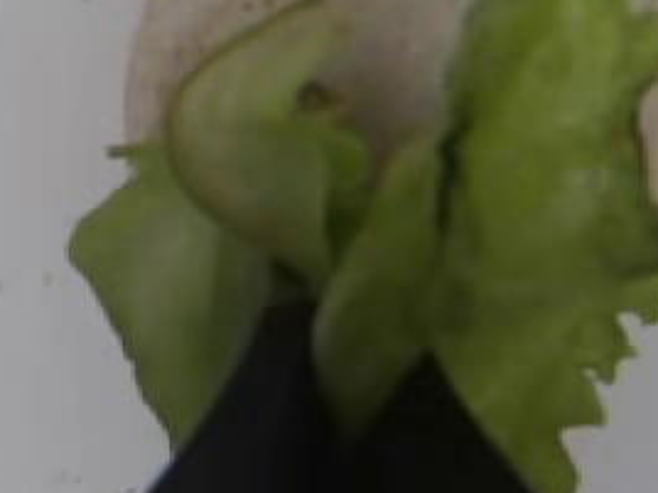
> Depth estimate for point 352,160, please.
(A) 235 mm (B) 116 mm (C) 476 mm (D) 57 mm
(B)
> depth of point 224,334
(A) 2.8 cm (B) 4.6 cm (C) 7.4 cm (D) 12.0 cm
(D)
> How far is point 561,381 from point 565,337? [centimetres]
0.5 cm.
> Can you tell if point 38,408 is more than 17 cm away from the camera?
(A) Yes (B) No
(A)
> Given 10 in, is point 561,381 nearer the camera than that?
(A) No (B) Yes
(B)
